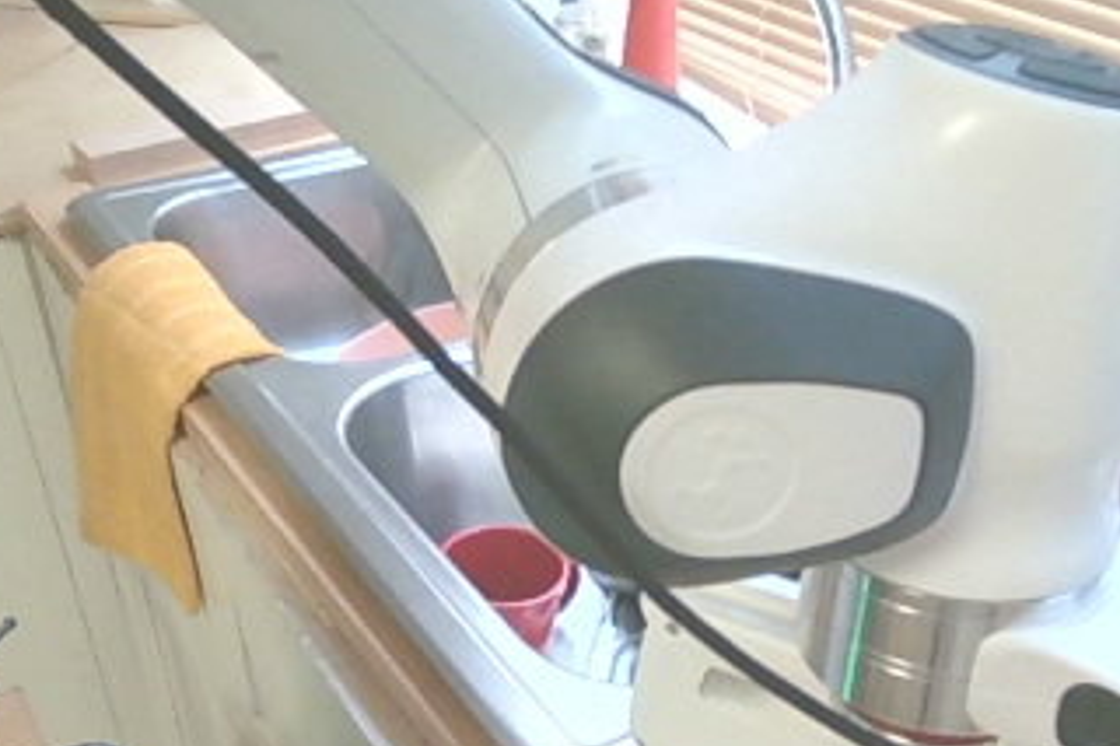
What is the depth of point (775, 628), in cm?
43.2
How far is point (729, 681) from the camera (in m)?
0.454
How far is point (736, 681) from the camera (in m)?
0.452
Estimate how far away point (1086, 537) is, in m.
0.363
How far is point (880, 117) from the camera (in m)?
0.313
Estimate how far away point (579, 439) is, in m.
0.308
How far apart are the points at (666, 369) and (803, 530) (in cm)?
5.3
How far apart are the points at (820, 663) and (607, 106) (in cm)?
16.9
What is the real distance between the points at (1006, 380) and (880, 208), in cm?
5.2
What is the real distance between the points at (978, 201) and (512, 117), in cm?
14.2
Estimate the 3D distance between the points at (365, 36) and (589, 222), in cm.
9.3
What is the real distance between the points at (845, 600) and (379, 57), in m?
0.192
